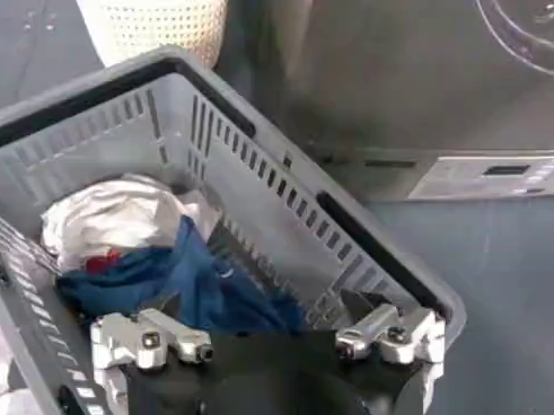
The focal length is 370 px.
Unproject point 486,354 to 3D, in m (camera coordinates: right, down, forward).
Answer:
(0.295, 0.209, 0.545)

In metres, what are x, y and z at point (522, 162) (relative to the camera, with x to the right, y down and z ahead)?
(0.390, -0.071, 0.622)

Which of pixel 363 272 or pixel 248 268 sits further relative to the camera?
pixel 248 268

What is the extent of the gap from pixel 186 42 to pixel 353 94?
38.2 cm

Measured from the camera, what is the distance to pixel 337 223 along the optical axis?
14.32 inches

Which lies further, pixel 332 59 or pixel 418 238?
pixel 418 238

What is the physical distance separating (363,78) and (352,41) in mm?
53

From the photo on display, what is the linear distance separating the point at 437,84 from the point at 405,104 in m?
0.04

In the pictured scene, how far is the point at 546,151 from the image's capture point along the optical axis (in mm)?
604

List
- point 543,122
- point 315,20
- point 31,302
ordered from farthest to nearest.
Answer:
point 543,122 > point 315,20 > point 31,302

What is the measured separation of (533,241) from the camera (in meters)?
0.67

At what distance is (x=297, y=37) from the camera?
428 millimetres

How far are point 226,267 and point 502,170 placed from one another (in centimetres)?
47.5

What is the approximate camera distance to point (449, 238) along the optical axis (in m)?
0.65

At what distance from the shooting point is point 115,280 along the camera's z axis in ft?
1.41

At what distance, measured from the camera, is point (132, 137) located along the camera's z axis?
479mm

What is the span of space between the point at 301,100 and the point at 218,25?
1.121 feet

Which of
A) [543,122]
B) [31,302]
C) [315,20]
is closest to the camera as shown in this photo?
[31,302]

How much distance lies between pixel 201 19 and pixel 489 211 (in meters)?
0.62

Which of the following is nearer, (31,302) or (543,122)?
(31,302)

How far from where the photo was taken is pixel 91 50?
802 mm

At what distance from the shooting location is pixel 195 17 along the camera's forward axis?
0.65 meters

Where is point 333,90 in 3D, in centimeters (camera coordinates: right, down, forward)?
(6.9, -14.4, 46.9)
